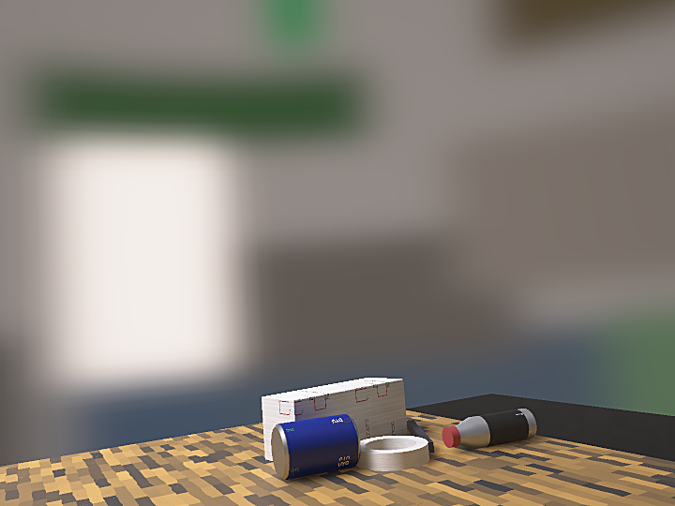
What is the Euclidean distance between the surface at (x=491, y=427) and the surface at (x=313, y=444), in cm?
~28 cm
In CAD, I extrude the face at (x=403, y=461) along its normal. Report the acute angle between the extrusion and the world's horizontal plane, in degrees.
~0°
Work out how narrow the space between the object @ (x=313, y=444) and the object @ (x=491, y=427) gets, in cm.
~14 cm
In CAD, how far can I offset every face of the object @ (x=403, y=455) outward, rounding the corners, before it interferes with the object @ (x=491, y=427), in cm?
~3 cm
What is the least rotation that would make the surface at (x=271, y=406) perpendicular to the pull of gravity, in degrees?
~90°
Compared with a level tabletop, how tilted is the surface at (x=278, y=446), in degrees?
~89°
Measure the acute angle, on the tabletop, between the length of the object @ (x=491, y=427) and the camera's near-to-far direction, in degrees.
~67°
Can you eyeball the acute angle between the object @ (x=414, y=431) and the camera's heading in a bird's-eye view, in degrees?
~2°
